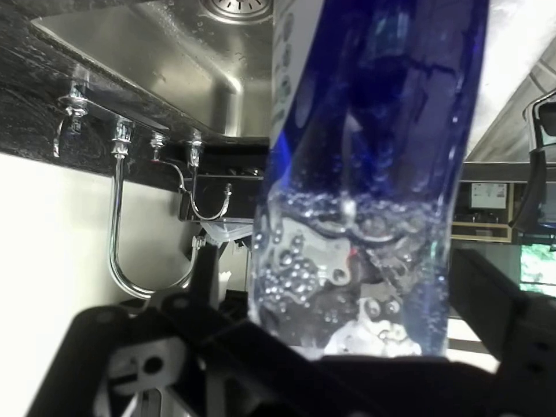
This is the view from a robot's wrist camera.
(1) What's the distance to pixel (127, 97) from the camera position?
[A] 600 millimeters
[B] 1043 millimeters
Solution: A
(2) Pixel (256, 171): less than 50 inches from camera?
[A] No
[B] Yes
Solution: B
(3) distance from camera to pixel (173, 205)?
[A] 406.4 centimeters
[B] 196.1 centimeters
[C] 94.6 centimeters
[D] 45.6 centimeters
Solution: C
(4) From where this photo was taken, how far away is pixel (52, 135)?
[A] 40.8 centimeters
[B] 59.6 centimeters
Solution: B
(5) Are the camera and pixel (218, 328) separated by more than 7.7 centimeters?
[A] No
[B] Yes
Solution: B
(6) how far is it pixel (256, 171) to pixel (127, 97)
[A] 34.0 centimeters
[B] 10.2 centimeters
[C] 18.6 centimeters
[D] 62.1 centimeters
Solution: A
